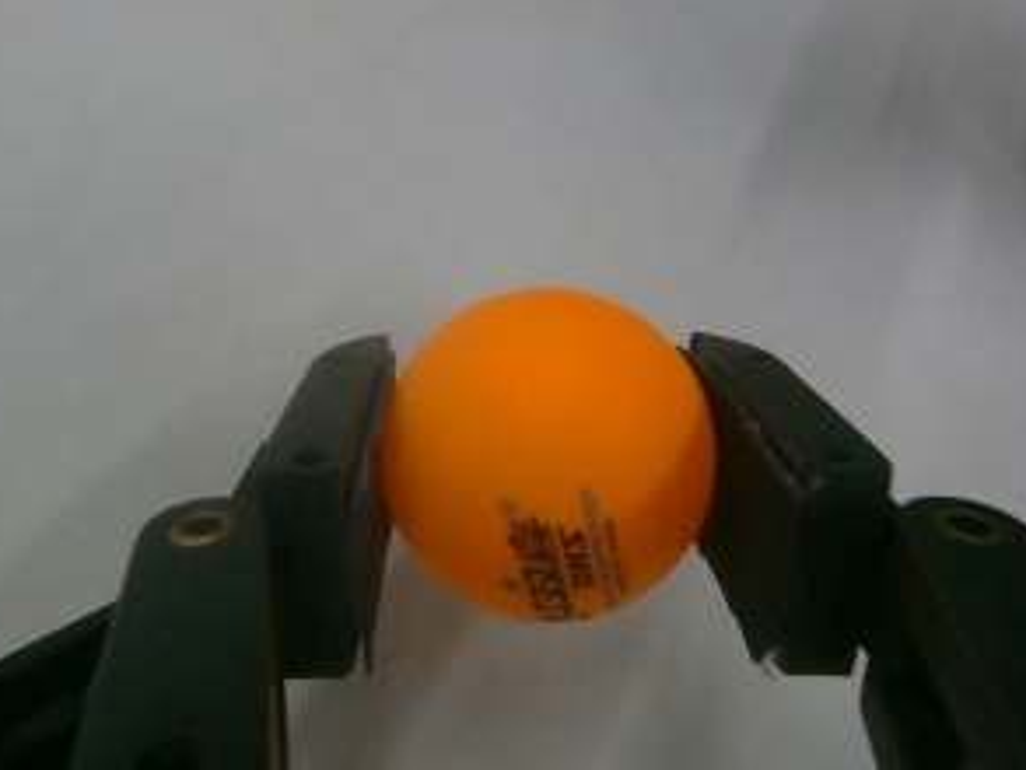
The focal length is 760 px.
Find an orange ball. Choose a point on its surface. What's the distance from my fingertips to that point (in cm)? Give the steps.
Where the fingertips would meet: at (531, 400), depth: about 11.4 cm
Orange ball: at (551, 425), depth: about 6.7 cm
Forward = object depth - fingertip depth = 6.7 - 11.4 = -4.7 cm
Right of the fingertips: about -0.2 cm
Down from the fingertips: about -0.1 cm
Distance = sqrt(forward^2 + right^2 + down^2) = sqrt((-4.7)^2 + (-0.2)^2 + (-0.1)^2) = 4.7 cm
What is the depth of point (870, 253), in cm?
19.5
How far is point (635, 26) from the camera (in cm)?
22.5
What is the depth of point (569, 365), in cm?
7.0
